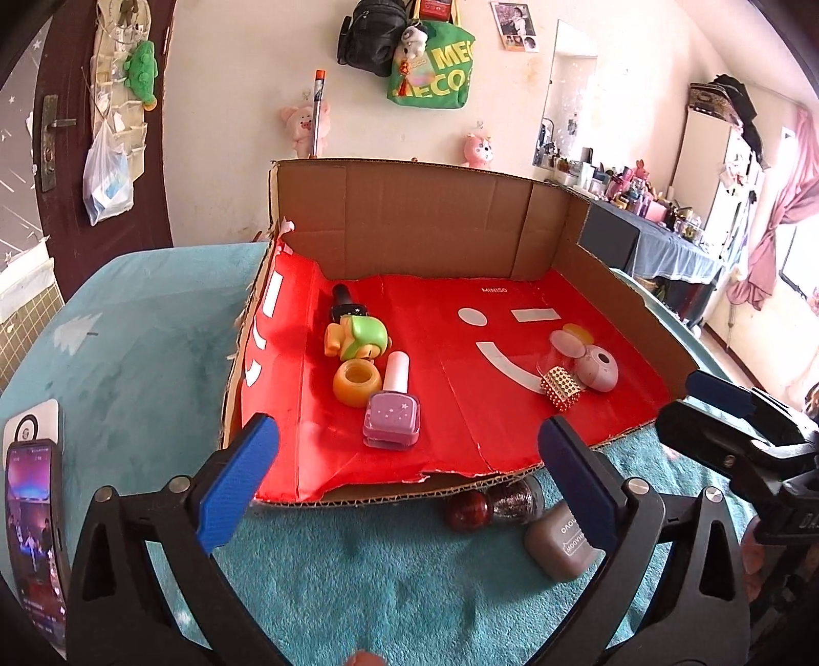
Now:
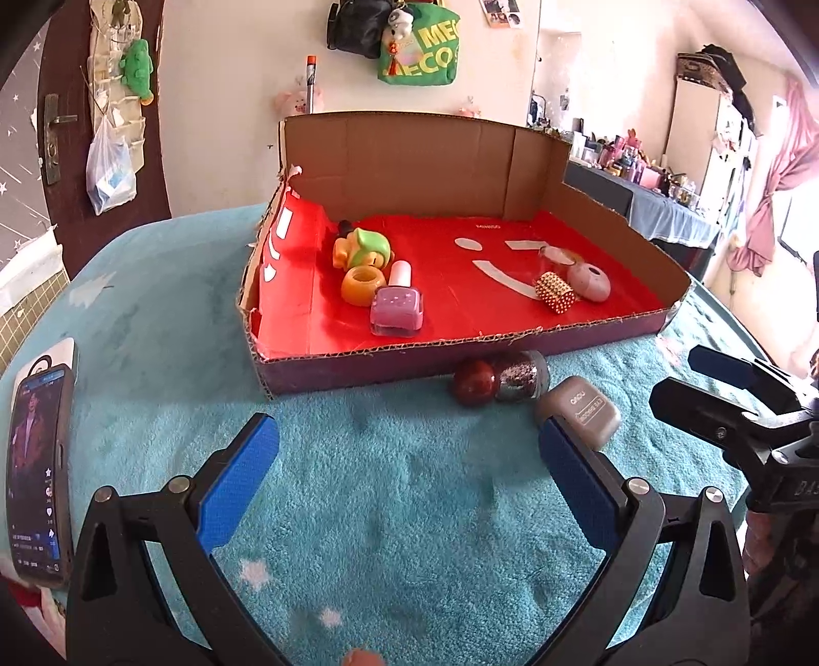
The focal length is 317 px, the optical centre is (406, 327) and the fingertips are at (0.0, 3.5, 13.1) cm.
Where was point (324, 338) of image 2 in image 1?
[313, 455]
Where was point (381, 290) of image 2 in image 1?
[375, 397]
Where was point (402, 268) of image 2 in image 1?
[399, 361]
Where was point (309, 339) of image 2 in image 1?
[298, 459]
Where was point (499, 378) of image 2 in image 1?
[492, 508]
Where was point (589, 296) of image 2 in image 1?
[596, 387]
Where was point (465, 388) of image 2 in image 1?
[457, 517]
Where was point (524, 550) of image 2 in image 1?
[497, 662]
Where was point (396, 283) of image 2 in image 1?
[392, 386]
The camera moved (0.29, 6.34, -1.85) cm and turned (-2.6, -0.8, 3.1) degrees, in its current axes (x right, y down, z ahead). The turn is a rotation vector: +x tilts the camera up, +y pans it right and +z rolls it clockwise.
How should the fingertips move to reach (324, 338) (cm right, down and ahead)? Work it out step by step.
Match in image 1: (313, 455)
Lens distortion: too large to triangulate
Estimated depth ≈ 19.5 cm
Right of the camera ≈ -5.2 cm
Down from the camera ≈ 0.7 cm
From the fingertips = (right, down, depth) - fingertips = (-5.2, 0.7, 19.5) - (0.0, 3.5, 13.1) = (-5.2, -2.8, 6.4) cm
If I closed now, would that point be between the fingertips? no
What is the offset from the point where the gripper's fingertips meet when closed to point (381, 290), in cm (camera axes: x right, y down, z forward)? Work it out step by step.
Match in image 1: (375, 397)
Lens distortion: small
Without the rotation = (375, 397) rotated by (2.6, 0.8, -3.1) degrees = (383, 383)
Parallax in y = 383 - 290 = 93 px
Pixels from centre = 383 - 327 = 56 px
Depth = (focal length * move down - pixels from centre * move ahead) / parallax = (317 * 6.34 - 56 * (-1.85)) / 93 = (2009.78 - (-103.6)) / 93 = 2113.38 / 93 = 22.7 cm
Right of the camera = (x - centre x) * depth / focal length = (381 - 406) * 22.7 / 317 = -1.8 cm
Down from the camera = (y - centre y) * depth / focal length = (290 - 327) * 22.7 / 317 = -2.6 cm
From the fingertips = (right, down, depth) - fingertips = (-1.8, -2.6, 22.7) - (0.0, 3.5, 13.1) = (-1.8, -6.1, 9.6) cm
If I closed now, would that point be between the fingertips? no
